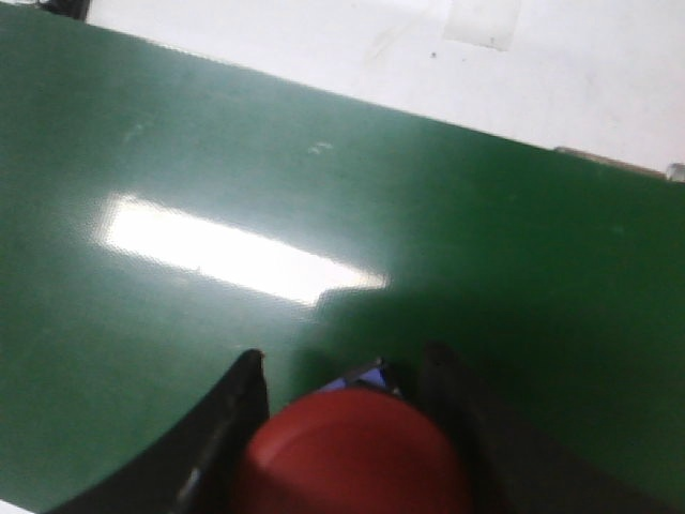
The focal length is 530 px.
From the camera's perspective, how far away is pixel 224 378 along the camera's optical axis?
9.9 cm

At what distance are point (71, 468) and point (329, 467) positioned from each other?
0.117 meters

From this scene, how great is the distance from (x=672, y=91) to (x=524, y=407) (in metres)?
0.166

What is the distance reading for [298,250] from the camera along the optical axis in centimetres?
16.1

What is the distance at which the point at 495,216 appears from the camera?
15.7 centimetres

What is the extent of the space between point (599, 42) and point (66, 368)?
248 millimetres

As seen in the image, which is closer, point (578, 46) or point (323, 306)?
point (323, 306)

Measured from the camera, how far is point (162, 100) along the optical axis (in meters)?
0.171

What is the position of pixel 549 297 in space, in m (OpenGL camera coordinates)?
(0.061, -0.015, -0.153)

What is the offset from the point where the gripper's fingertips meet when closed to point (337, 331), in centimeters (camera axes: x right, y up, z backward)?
(-0.3, 0.6, -4.0)

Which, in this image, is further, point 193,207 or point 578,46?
point 578,46

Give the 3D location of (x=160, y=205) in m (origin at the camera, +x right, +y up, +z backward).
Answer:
(-0.056, 0.012, -0.166)

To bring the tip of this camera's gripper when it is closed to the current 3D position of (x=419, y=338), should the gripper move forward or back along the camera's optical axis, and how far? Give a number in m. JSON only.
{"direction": "forward", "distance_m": 0.038}

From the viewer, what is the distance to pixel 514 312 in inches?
6.03

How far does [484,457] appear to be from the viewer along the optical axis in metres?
0.074

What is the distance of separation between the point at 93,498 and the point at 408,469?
42 millimetres

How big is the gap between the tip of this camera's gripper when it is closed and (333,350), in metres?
0.039

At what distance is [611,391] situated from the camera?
148mm

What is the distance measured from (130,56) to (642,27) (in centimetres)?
21.6

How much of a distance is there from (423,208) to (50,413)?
12.8 centimetres

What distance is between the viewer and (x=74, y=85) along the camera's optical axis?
174mm

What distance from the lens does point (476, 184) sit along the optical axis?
6.25 inches

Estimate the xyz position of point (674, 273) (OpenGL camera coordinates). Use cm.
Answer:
(9.5, -0.8, -15.1)

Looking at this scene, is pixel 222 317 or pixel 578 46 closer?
pixel 222 317

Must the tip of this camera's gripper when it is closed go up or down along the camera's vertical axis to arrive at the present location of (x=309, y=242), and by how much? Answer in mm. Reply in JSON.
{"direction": "up", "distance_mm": 33}
